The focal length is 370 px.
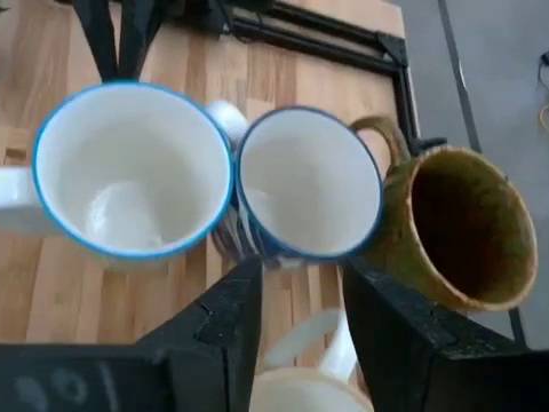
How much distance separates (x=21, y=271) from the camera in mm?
225

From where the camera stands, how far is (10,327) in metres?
0.215

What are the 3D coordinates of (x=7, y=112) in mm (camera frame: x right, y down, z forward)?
(-295, -103, 401)

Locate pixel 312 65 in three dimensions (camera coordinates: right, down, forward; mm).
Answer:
(60, -222, 591)

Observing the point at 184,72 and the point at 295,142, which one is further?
the point at 184,72

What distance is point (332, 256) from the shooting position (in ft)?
0.603

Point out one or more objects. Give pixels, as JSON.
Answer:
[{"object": "cream mug", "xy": [293, 388]}]

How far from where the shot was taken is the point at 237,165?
0.618ft

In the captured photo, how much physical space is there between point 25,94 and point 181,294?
328 millimetres

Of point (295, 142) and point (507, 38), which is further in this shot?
point (507, 38)

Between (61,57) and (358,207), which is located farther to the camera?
(61,57)

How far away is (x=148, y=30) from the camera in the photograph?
171 millimetres

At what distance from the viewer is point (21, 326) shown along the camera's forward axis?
216mm

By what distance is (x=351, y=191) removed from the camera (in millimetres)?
211

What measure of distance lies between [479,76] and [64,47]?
2592 millimetres

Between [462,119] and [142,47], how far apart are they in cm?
238.9

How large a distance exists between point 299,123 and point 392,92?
19.52 inches

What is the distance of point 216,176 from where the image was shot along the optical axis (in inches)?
6.93
